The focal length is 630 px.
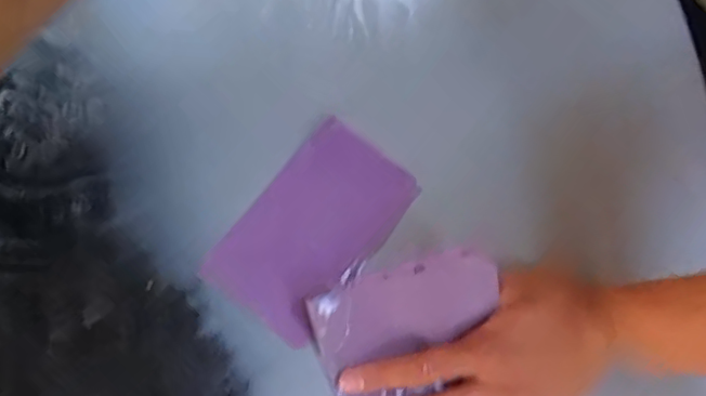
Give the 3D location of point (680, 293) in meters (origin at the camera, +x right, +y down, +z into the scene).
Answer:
(0.185, 0.054, 0.358)

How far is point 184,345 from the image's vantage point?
38.4 centimetres

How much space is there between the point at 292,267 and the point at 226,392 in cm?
8.5

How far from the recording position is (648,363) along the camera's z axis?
0.37 m

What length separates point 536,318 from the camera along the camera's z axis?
1.249 feet

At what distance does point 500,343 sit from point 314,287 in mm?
119

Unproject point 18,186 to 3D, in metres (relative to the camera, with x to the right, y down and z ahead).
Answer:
(-0.213, -0.007, 0.405)

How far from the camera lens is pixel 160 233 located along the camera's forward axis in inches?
16.00

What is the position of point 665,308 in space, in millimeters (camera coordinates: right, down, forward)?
(176, 62, 357)

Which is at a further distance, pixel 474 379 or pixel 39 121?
pixel 39 121

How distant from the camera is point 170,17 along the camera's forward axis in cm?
44.8

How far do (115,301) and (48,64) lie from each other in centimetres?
16.8

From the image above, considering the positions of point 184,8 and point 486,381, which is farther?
point 184,8

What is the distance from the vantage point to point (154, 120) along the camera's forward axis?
43.0 centimetres

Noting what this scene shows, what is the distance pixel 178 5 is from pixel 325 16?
0.10 meters

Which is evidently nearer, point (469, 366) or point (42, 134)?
point (469, 366)

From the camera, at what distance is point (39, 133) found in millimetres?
419

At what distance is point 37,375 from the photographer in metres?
0.37

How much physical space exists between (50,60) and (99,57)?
1.21 inches

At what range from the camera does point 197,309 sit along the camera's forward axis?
39.2 cm

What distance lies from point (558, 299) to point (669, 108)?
0.837 feet
